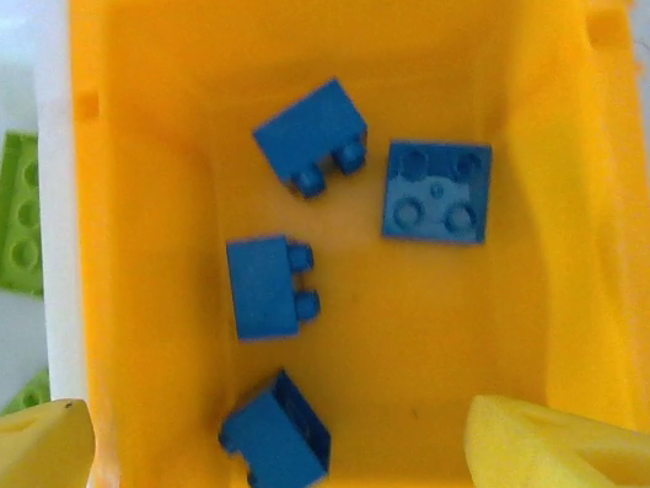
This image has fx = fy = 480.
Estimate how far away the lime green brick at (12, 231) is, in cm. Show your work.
Physical size ≈ 6.4 cm
Edges: (12, 132), (12, 291)
Size in pixels = 291 - 132 = 159 px
Depth = focal length × physical size / size in pixels = 480 × 6.4 / 159 = 19.3 cm
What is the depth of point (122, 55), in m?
0.119
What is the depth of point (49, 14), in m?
0.118
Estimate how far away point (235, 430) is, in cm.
14.8
